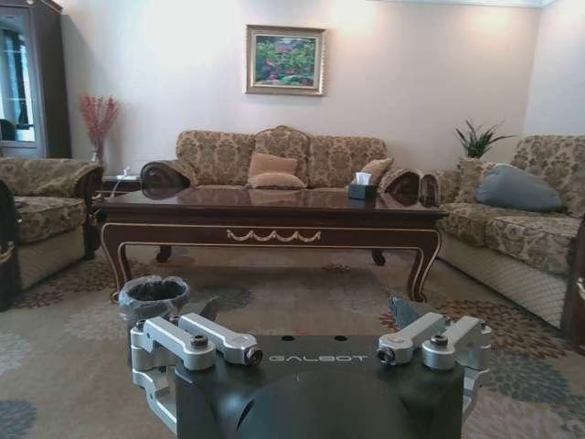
distance camera the table at <275, 215>
Give it in centimeters. A rough figure will do. Write numbers in words.
one hundred seventy-four centimetres

Of point <428, 267> and point <437, 110>, which sits deeper in the scene?
point <437, 110>

Tell me: point <441, 16> or point <353, 263>, which is nearer the camera?
point <353, 263>

What's the camera depth reading for point <325, 91>, in centimeters? A rough figure will do. Write numbers in words.
three hundred seventy-three centimetres

Say whether point <86, 30> is located less than 570 centimetres from the camera that shot this. Return a boolean.
true

Depth reading at point <419, 161>, in centimeters? A rough figure will do. Write numbers in words.
three hundred eighty-eight centimetres

